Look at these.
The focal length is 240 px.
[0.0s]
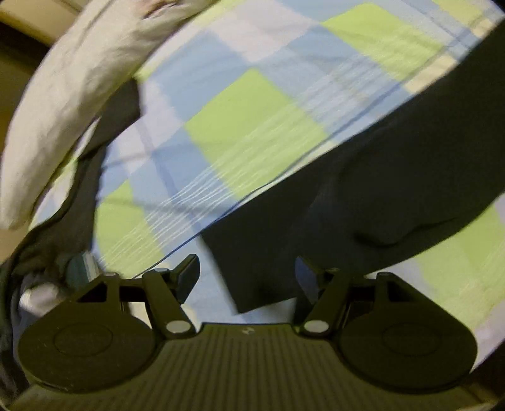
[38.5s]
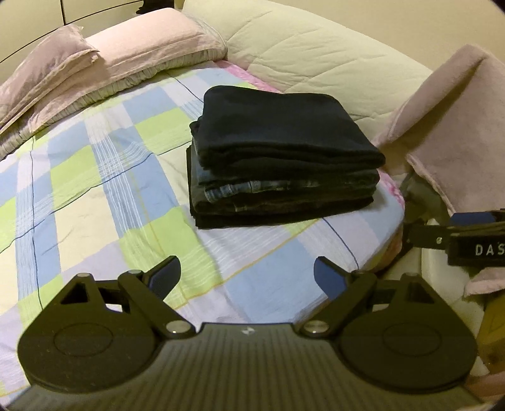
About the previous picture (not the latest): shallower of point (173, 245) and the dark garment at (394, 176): the dark garment at (394, 176)
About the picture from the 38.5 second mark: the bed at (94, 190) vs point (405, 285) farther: the bed at (94, 190)
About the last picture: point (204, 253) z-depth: 37.6 cm
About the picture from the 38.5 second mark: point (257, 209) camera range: 40.3 cm
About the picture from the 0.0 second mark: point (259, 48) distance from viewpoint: 31.8 cm
